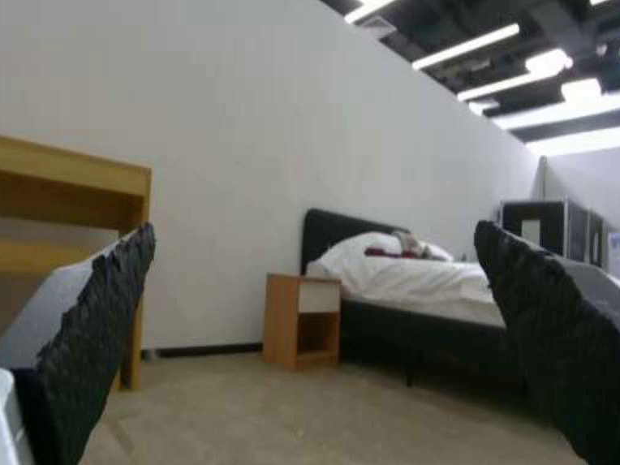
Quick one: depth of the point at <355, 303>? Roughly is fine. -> 254 centimetres
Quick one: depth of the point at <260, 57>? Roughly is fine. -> 272 centimetres
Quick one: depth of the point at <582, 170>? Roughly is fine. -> 550 centimetres
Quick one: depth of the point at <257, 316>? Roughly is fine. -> 268 centimetres
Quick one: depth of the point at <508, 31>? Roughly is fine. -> 614 centimetres
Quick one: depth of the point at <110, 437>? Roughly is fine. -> 124 centimetres
